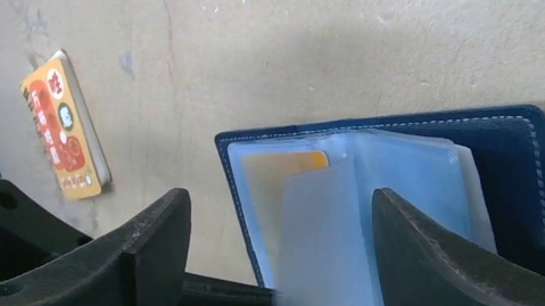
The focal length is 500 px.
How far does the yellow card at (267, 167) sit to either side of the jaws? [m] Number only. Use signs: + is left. +0.006
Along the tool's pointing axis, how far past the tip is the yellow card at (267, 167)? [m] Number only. 0.050
